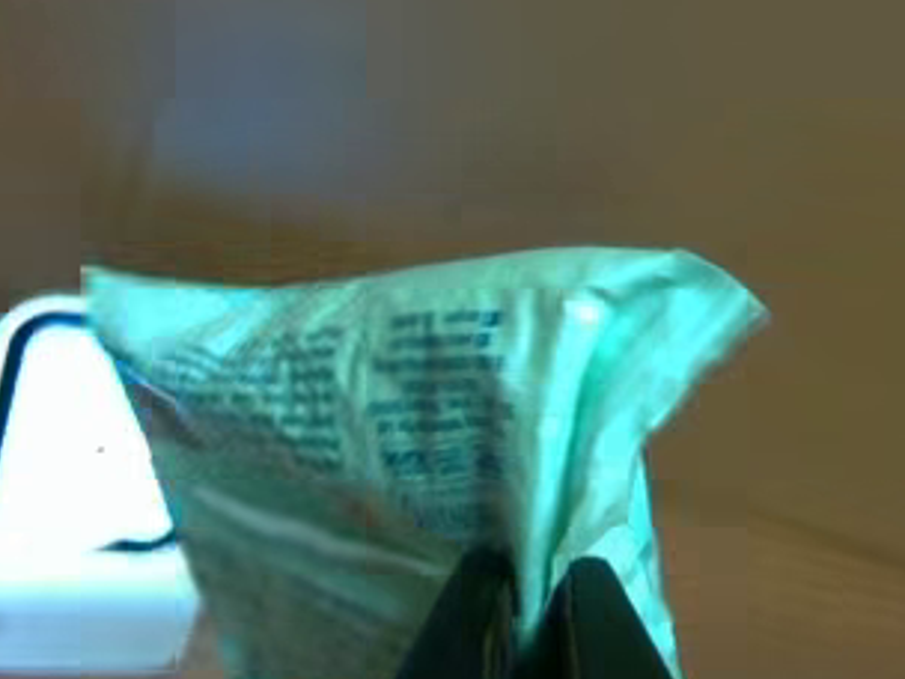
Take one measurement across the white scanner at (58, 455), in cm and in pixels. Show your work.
True span ~ 14.3 cm
Edges: (58, 296), (58, 674)
Apparent span = 674 - 296 = 378 px
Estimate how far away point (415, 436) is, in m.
0.094
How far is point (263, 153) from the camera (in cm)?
37.7
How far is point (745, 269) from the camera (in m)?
0.399
